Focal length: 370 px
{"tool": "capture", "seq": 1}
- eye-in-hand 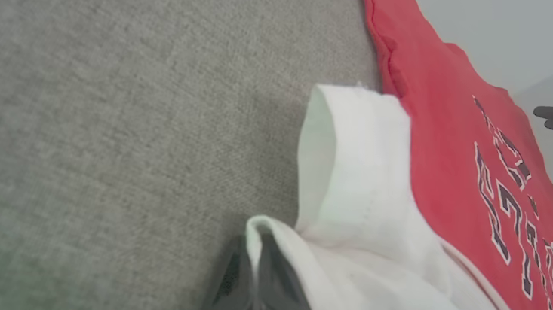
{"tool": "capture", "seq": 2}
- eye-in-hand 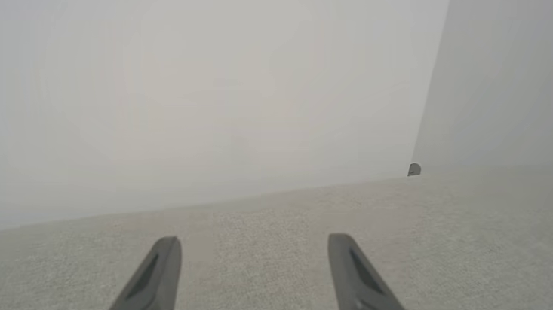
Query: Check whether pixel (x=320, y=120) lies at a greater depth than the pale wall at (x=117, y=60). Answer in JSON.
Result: {"answer": true}
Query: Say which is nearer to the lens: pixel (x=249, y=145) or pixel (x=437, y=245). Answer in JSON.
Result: {"answer": "pixel (x=437, y=245)"}
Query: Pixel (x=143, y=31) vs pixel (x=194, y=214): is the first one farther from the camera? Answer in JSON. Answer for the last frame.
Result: {"answer": true}
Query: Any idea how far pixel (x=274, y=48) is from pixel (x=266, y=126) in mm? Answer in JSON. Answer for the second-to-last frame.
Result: {"answer_mm": 33}
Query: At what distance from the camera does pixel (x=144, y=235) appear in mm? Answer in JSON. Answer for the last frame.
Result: {"answer_mm": 308}
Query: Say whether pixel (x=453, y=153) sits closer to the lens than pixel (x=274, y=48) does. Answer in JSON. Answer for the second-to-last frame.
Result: {"answer": false}
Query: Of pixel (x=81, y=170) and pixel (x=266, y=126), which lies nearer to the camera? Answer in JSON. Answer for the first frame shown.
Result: {"answer": "pixel (x=81, y=170)"}
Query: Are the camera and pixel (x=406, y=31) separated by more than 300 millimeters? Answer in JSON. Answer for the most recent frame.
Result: {"answer": true}
